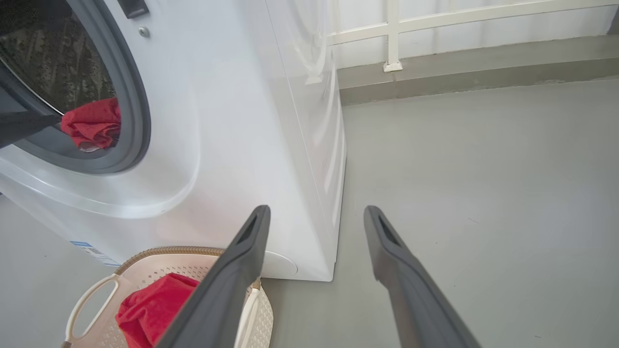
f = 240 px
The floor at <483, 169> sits 60.9 cm from the camera.
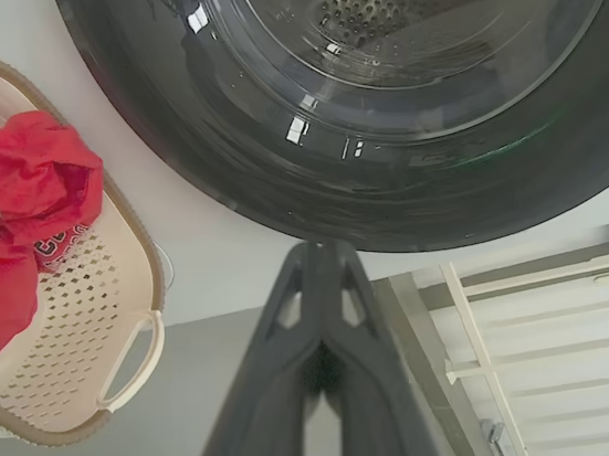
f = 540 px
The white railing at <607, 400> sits 194.8 cm from the camera.
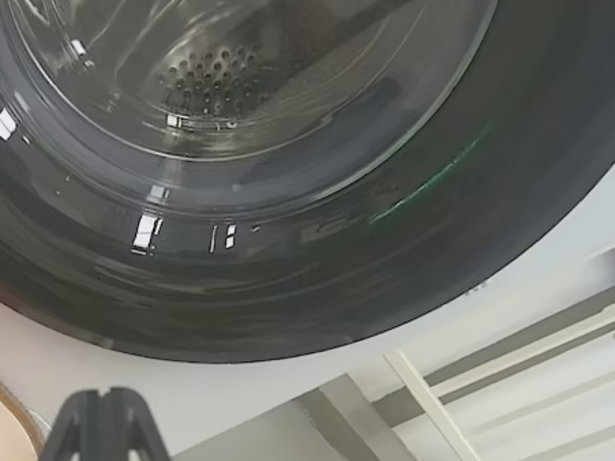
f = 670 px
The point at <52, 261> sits 43.1 cm from the camera.
